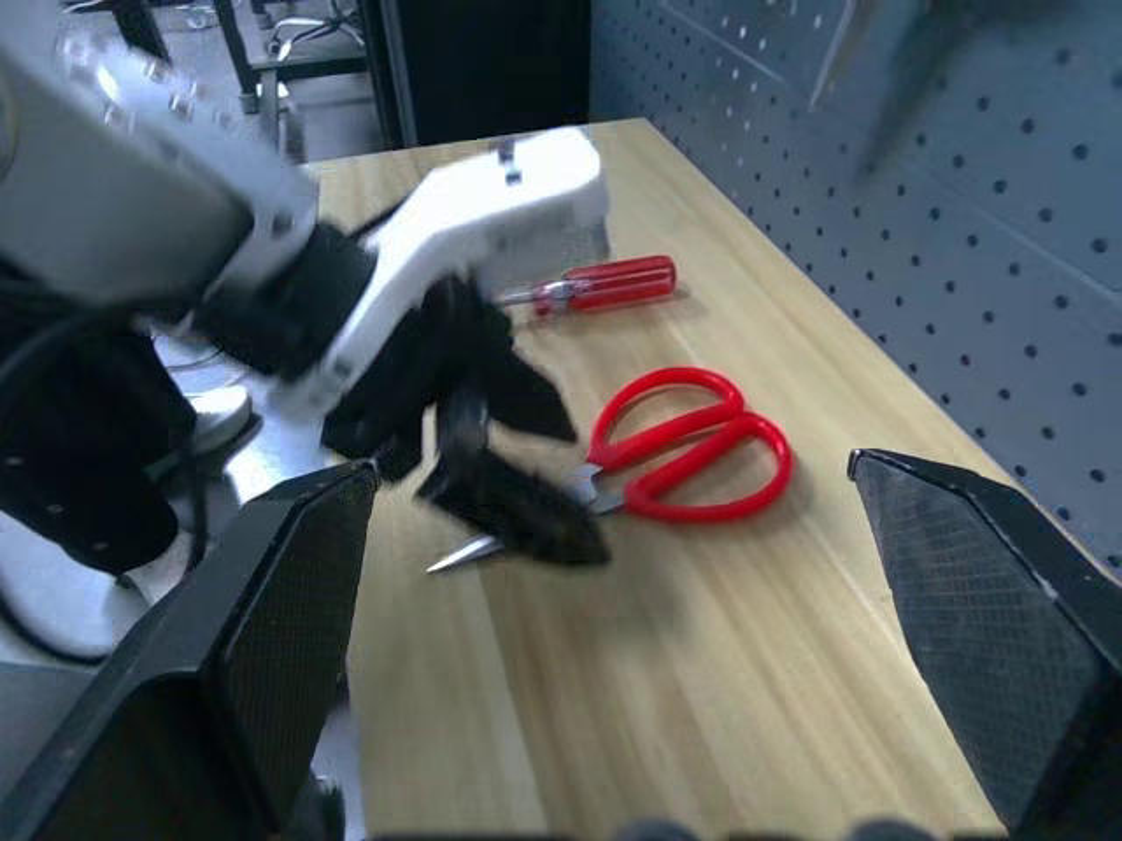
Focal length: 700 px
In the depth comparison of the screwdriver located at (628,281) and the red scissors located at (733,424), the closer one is the red scissors.
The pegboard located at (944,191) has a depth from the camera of 30.3 cm.
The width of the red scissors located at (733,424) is 9.0 cm.
